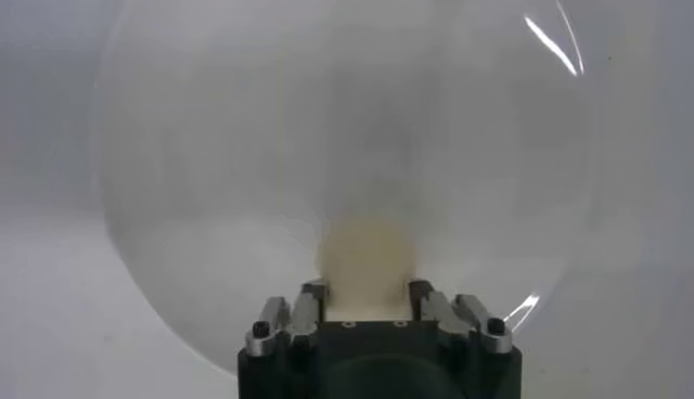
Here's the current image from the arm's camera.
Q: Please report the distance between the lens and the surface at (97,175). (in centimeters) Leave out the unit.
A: 19.9
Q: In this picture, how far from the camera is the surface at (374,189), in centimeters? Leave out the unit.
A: 24.1
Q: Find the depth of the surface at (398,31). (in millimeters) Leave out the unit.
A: 226
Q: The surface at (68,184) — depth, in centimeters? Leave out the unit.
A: 21.1
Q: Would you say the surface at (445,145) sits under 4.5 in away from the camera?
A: No
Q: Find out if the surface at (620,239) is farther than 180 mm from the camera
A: Yes
